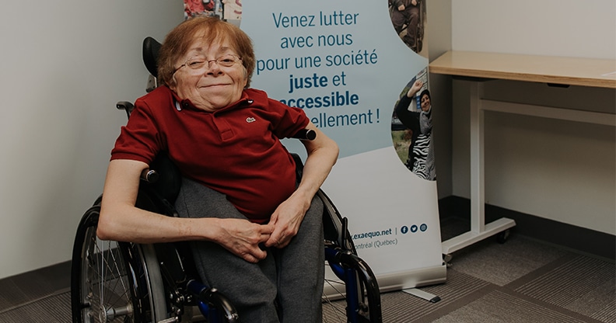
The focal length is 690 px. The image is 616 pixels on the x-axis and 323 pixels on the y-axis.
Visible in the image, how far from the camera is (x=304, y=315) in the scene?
1.71 metres

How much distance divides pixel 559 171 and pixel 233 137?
1932 mm

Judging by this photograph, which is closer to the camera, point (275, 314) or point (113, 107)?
point (275, 314)

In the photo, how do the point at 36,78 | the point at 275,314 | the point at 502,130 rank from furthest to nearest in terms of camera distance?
the point at 502,130
the point at 36,78
the point at 275,314

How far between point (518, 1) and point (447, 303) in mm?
1429

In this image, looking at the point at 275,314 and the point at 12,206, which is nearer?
the point at 275,314

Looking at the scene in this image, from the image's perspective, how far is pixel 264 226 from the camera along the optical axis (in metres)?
1.77

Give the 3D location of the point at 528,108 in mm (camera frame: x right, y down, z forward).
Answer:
(971, -235, 3021)

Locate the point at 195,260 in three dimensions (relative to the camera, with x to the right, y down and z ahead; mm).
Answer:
(-285, 251, 1740)

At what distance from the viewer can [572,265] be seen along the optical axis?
3.01m

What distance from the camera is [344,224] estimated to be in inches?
75.2

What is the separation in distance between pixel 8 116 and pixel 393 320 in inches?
65.8

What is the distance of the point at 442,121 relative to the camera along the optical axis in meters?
3.54

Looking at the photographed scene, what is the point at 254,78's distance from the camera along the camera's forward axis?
8.35 ft

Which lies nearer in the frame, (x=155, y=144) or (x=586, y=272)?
(x=155, y=144)

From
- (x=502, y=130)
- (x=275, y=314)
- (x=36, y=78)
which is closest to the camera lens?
(x=275, y=314)

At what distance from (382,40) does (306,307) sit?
4.24 ft

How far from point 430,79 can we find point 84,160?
170 cm

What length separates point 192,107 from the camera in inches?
72.5

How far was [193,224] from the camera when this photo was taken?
1.70 m

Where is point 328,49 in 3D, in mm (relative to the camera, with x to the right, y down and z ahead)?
(78, -427, 2605)

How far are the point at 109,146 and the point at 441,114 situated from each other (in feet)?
5.42

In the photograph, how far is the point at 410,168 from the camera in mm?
2764
